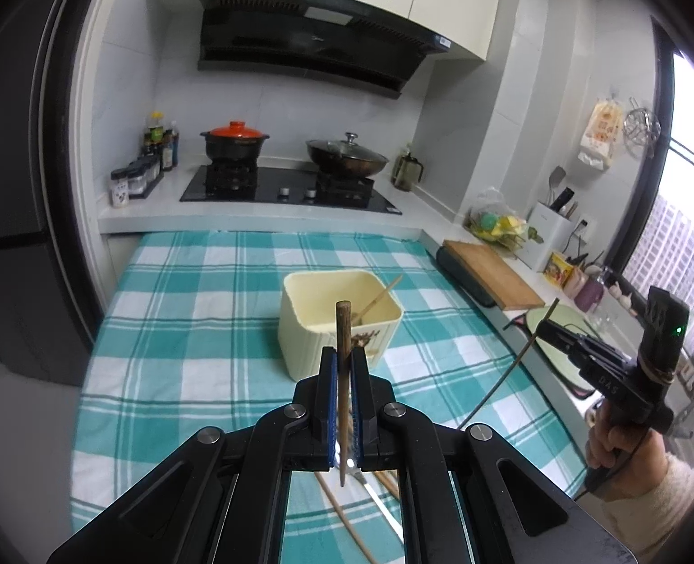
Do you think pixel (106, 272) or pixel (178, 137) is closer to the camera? Pixel (106, 272).
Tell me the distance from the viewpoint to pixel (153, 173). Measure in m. 0.739m.
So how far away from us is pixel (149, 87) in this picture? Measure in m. 0.661m.
